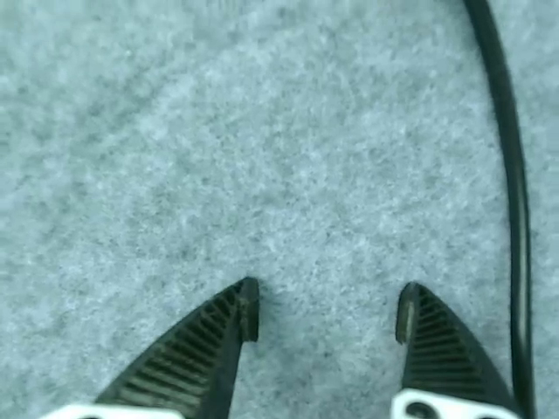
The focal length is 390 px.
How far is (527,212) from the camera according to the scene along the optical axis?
111mm

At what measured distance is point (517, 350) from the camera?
0.117 m

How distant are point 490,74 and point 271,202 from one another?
6.9cm

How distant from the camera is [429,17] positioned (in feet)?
0.341

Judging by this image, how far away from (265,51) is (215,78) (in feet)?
0.051

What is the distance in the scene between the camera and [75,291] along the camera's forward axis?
4.86 inches

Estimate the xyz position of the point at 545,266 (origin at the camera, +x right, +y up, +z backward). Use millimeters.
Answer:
(75, -17, -117)

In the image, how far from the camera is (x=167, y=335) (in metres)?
0.095

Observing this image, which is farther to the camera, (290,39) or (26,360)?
(26,360)

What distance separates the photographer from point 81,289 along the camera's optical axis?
0.123 m

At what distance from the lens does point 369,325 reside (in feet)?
0.398

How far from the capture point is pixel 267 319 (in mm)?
122

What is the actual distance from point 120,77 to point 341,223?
0.075 m

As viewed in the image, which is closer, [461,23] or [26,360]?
[461,23]

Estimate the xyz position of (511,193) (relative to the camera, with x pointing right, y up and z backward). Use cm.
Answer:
(6.2, 0.5, -11.1)

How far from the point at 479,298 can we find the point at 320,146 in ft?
0.218

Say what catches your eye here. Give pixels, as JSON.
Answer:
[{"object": "black cable", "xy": [515, 175]}]
